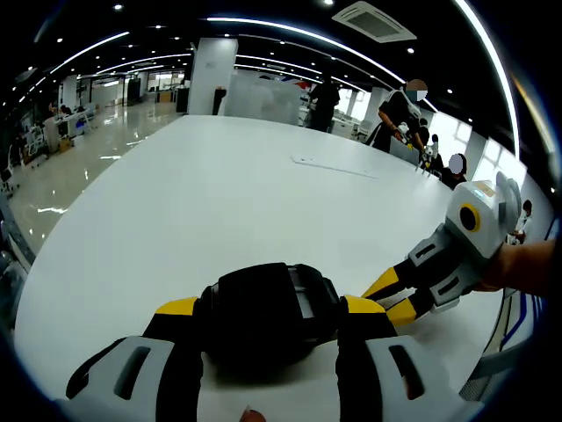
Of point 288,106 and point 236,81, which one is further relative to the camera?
point 288,106

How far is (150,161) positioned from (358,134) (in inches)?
222.82

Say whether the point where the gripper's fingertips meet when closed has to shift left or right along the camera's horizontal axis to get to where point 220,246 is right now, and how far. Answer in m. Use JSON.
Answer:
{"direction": "left", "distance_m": 0.073}

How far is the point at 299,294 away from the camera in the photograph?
8.4cm

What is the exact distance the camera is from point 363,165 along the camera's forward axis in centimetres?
65.4

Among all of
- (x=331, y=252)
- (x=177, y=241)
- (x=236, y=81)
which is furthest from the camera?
(x=236, y=81)

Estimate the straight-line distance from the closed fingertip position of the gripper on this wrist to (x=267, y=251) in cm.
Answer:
11.0

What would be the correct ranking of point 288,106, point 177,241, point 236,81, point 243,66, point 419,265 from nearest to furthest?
point 419,265, point 177,241, point 236,81, point 288,106, point 243,66

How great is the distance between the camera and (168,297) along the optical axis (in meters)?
0.145

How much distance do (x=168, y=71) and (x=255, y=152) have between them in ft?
19.881

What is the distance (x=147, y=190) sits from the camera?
271 mm

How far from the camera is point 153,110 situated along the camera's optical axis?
372.3 cm

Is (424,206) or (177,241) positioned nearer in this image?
(177,241)

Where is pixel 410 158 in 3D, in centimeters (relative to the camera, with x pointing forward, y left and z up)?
(127.7, -116.5, 48.0)

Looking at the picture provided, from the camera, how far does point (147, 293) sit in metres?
0.141

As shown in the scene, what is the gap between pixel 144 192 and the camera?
0.263m

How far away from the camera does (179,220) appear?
234 millimetres

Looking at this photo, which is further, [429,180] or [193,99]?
[193,99]

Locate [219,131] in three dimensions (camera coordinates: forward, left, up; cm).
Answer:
(63.3, 22.4, 31.1)

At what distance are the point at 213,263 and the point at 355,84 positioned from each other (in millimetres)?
7371

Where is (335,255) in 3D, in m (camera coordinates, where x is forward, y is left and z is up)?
(0.241, -0.079, -0.057)

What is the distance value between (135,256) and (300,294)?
7.93 inches

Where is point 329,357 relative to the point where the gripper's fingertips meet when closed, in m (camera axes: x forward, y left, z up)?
(0.016, -0.045, -0.077)

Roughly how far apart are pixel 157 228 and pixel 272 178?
0.815ft

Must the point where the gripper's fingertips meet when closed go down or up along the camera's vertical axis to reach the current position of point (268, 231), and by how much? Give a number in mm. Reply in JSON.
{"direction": "up", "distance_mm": 34}

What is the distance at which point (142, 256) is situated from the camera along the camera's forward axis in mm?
174

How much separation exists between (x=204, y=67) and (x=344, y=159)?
4.692m
